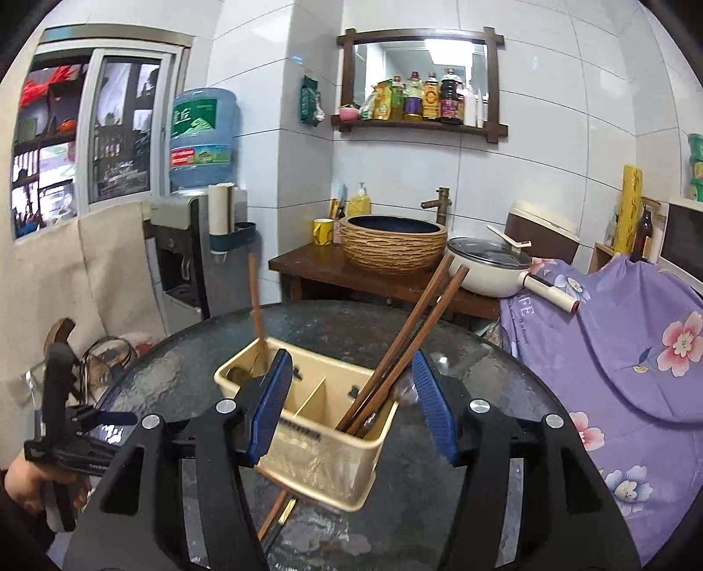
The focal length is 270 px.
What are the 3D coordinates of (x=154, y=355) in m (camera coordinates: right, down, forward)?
(-0.385, 0.140, 0.413)

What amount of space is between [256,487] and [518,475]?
0.322 meters

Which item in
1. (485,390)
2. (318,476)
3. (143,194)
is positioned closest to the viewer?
(318,476)

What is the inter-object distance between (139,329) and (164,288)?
226 mm

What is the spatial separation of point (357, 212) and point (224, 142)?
2.113ft

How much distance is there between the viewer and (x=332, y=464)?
6.88 inches

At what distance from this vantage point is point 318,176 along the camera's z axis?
1.142 meters

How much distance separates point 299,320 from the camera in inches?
23.25

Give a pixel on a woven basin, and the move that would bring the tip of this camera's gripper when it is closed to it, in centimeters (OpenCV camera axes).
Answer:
[391, 242], offset (11.9, -15.9, 66.1)

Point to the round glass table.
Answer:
(483, 374)

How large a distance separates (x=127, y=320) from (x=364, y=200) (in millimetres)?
1182

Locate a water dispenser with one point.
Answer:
(189, 246)

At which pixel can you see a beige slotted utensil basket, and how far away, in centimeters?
(321, 444), 16.5 centimeters

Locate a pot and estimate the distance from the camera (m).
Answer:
(488, 268), 0.667 m

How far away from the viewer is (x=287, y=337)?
0.524 m

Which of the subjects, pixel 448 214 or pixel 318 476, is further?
pixel 448 214

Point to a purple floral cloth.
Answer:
(615, 352)

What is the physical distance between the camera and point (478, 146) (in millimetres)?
933

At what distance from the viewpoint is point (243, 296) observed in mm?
1109

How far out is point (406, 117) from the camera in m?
0.938

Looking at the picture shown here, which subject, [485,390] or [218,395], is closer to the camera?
[218,395]

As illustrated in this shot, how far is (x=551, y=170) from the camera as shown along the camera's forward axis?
825 mm

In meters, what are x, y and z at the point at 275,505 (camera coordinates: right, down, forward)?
(-0.080, 0.234, 0.205)
